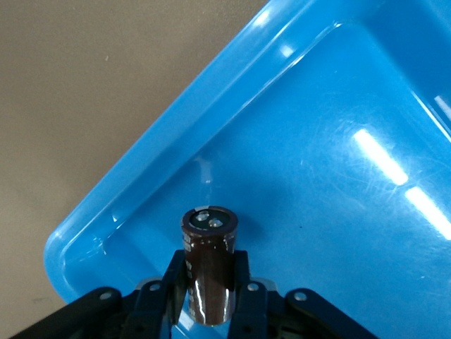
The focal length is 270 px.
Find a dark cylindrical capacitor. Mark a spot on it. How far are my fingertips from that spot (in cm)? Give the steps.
Where the fingertips would meet: pixel (210, 276), depth: about 16.4 cm
Dark cylindrical capacitor: pixel (208, 226), depth: about 14.0 cm
Forward = object depth - fingertip depth = 14.0 - 16.4 = -2.4 cm
Right of the fingertips: about 0.1 cm
Down from the fingertips: about -3.5 cm
Distance = sqrt(forward^2 + right^2 + down^2) = sqrt((-2.4)^2 + 0.1^2 + (-3.5)^2) = 4.2 cm
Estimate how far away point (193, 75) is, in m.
0.154
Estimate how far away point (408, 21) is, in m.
0.111
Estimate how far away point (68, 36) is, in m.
0.162
